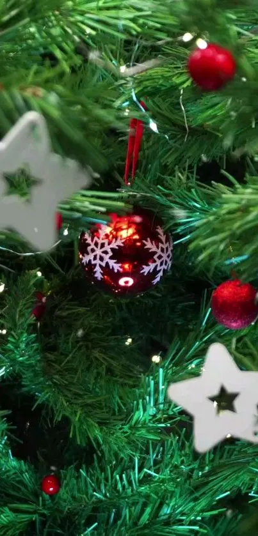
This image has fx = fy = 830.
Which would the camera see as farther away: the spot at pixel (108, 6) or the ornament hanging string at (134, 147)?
the ornament hanging string at (134, 147)
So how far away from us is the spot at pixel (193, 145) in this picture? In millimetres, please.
~574 millimetres
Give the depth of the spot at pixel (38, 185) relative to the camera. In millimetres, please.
~351 millimetres
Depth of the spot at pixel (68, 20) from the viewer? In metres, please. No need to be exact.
~0.42 metres
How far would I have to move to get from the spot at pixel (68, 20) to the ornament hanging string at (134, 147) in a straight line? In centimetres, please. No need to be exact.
~14 centimetres
